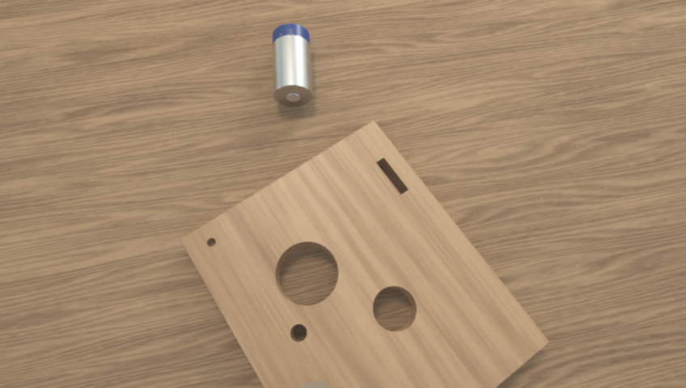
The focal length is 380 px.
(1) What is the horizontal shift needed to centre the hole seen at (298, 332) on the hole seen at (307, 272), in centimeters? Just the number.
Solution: 4.1
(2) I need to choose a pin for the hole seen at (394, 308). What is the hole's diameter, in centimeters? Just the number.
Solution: 3.1
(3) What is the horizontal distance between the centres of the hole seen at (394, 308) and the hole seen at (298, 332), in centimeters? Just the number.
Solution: 6.8
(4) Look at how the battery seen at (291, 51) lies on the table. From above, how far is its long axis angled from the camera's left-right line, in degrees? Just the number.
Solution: 86
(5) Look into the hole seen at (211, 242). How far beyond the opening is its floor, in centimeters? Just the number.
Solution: 0.7
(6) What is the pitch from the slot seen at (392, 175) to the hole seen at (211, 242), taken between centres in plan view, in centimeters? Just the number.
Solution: 14.4
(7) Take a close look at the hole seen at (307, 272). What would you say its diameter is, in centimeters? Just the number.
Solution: 4.5
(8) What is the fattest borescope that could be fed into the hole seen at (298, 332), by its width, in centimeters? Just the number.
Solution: 1.2
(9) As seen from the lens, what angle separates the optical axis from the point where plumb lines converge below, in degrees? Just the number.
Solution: 18
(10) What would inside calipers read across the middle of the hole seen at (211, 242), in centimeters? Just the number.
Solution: 0.6
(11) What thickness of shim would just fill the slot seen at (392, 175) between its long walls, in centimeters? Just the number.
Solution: 0.8
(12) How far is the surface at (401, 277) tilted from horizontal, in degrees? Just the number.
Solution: 0
